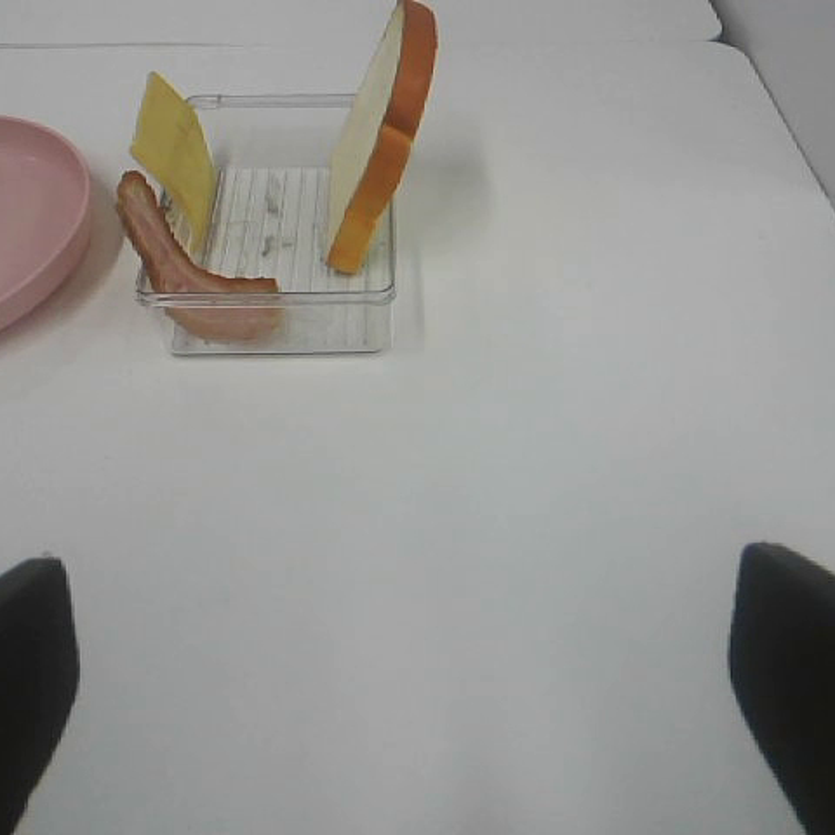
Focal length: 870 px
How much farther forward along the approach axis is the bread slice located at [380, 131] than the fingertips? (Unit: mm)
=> 358 mm
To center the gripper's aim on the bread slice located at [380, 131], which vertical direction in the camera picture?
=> up
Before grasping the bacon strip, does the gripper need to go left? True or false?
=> true
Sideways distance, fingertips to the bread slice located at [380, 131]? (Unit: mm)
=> left by 1 mm
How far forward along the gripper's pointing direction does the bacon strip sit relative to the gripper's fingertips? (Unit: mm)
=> 347 mm
